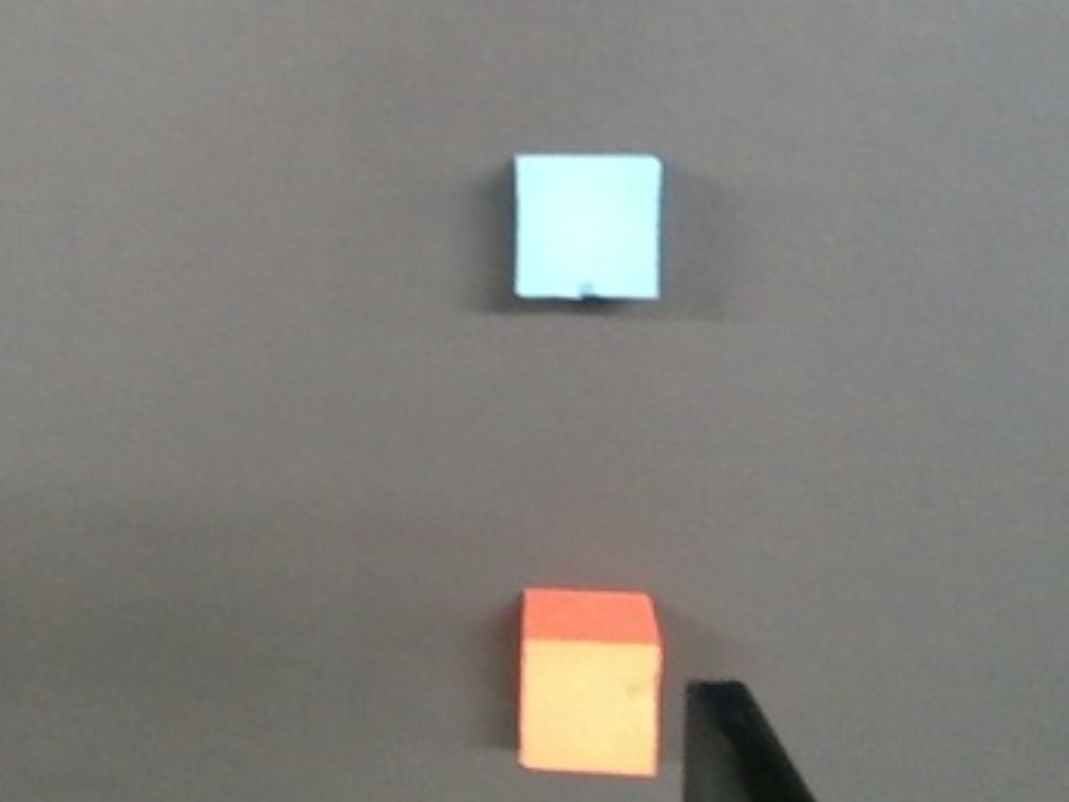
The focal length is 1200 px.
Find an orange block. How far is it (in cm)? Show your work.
Location: (590, 645)
Endpoints: (587, 771), (593, 591)
Span in pixels = √((593 - 587)² + (771 - 591)²) = 180 px
Actual span ≈ 8.2 cm
Distance = focal length · actual span / span in pixels = 1200 · 8.2 / 180 = 54.7 cm
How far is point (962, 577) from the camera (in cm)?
56.8
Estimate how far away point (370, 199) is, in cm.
57.9
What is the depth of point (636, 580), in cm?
58.7
